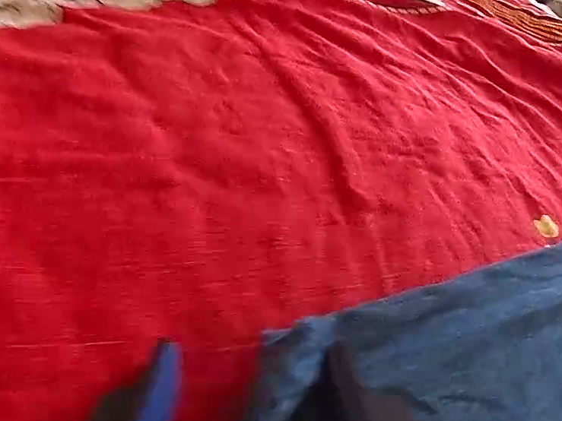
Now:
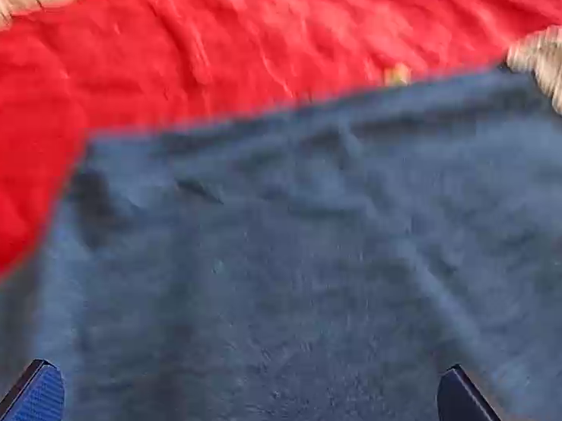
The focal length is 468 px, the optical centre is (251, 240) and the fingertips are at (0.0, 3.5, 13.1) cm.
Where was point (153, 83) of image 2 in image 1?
[291, 181]
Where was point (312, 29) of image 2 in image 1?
[455, 134]
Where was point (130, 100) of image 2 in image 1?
[265, 205]
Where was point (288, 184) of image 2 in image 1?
[503, 392]
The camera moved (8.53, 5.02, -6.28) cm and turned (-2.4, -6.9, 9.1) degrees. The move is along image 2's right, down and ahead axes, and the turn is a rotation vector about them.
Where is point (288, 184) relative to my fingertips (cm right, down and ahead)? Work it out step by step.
Same point in image 1: (503, 392)
Lens distortion: too large to triangulate
Estimated depth ≈ 17.5 cm
Right of the camera = (x - centre x) · depth / focal length = (288 - 251) · 17.5 / 468 = 1.4 cm
Down from the camera = (y - centre y) · depth / focal length = (184 - 240) · 17.5 / 468 = -2.1 cm
From the fingertips = (right, down, depth) - fingertips = (1.4, -2.1, 17.5) - (0.0, 3.5, 13.1) = (1.4, -5.6, 4.4) cm
Is that point where the fingertips would close? no
